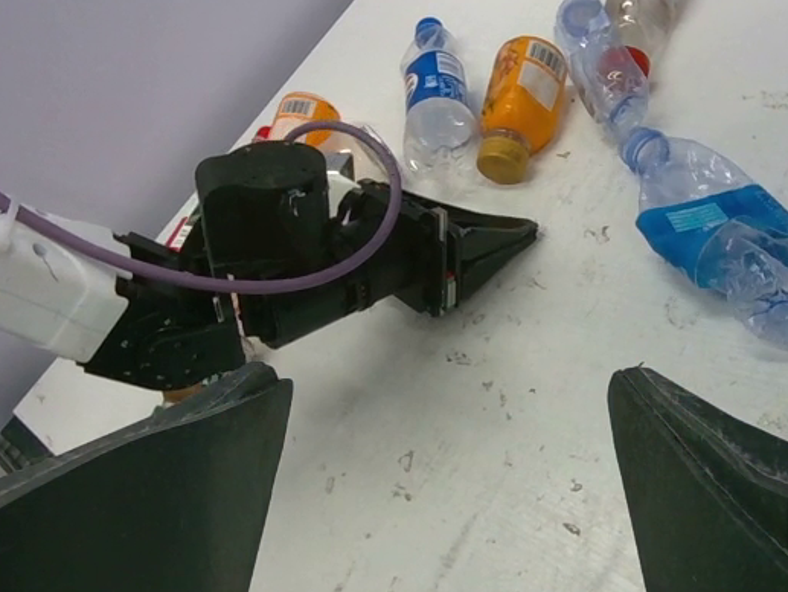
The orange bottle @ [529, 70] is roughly 6.1 centimetres across.
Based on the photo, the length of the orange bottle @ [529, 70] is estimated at 12.3 centimetres.
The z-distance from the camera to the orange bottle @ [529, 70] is 52.8 centimetres.
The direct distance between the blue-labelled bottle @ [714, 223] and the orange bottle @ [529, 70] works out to 21.6 centimetres.
